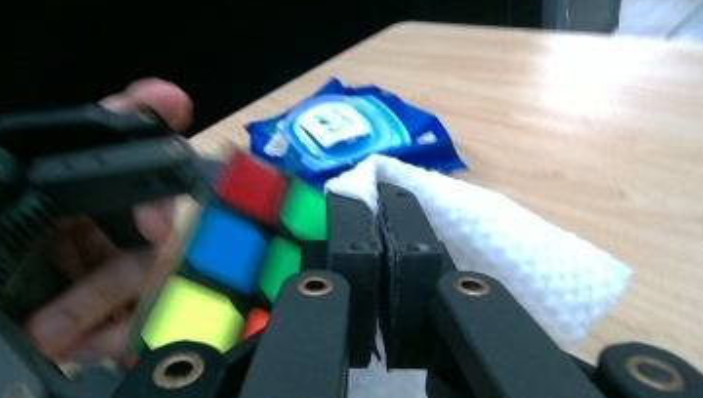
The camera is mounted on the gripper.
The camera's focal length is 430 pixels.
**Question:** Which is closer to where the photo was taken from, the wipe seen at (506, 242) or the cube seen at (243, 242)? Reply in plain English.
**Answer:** Looks like the wipe.

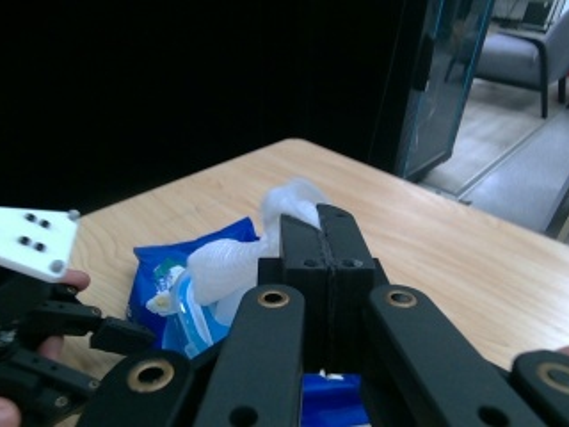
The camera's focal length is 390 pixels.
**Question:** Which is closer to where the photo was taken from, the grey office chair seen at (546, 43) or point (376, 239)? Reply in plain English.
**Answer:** Looks like point (376, 239).

